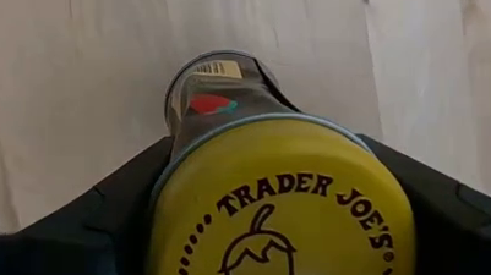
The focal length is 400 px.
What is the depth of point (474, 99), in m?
0.195
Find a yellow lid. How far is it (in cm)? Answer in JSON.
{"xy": [283, 214], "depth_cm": 6.7}
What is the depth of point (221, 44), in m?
0.192
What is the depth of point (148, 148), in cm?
9.5
